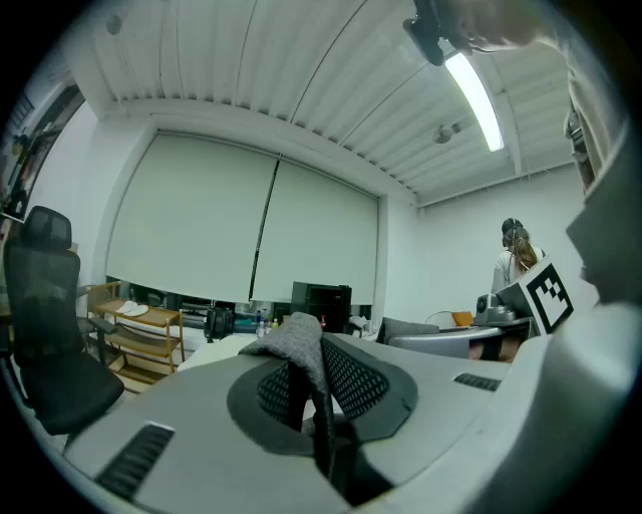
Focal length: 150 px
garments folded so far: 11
- The point at (404, 209) vs the spot @ (294, 339): is the first one nearer the camera? Format: JSON
- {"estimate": false}
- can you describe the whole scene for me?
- it's a fisheye view of a white room with a ribbed ceiling, big pale roller blinds and a strip light. a grey cloth is held between the dark gripper fingers in the foreground, with an office chair and a wooden shelf cart off to the left. there's a person with long hair in the background on the right, and part of another person close to the camera at the top right.
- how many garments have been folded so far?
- 11 garments
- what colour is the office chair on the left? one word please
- black
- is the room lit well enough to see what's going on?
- yes, it's bright enough to see clearly, with a strip light on the ceiling.
